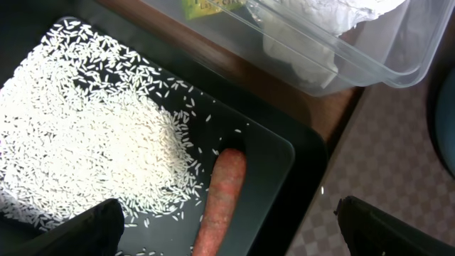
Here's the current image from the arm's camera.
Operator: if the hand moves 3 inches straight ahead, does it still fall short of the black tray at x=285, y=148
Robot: yep
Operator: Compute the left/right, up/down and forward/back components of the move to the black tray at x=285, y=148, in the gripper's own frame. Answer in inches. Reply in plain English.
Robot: Move the gripper 2.2 inches right, 1.7 inches down and 4.8 inches forward.
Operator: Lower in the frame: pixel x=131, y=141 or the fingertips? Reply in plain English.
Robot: In the frame, the fingertips appear lower than pixel x=131, y=141.
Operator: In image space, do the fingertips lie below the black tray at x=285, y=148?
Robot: Yep.
